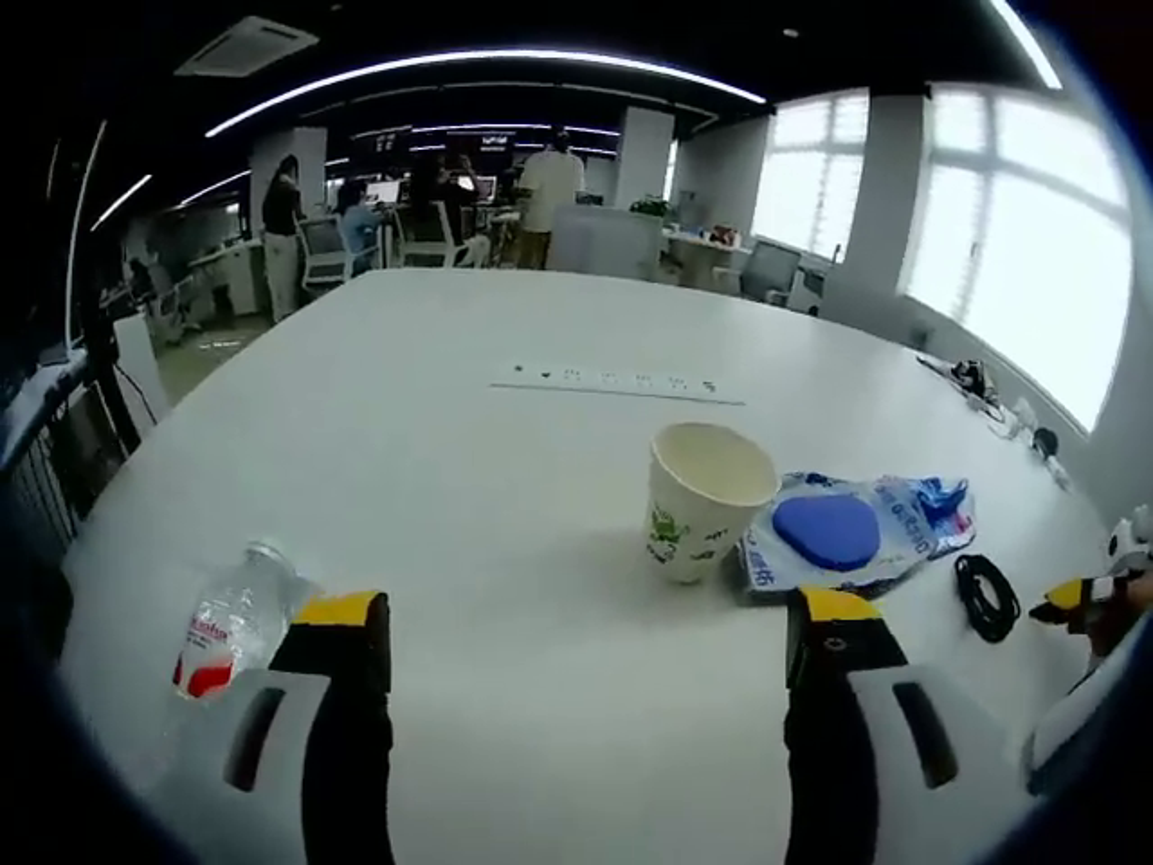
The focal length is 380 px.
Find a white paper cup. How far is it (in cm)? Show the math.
Position in the image: (710, 478)
Endpoints: (646, 551), (739, 436)
Span in pixels = √((739 - 646)² + (551 - 436)²) = 148 px
True span ≈ 8.6 cm
Depth = focal length · true span / span in pixels = 380 · 8.6 / 148 = 22.1 cm
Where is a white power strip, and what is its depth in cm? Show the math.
Position in the image: (537, 377)
Endpoints: (498, 374), (728, 391)
Span in pixels = √((728 - 498)² + (391 - 374)²) = 231 px
True span ≈ 27.3 cm
Depth = focal length · true span / span in pixels = 380 · 27.3 / 231 = 44.9 cm
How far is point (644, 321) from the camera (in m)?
0.625
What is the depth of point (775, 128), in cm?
294.5
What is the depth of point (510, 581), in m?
0.206
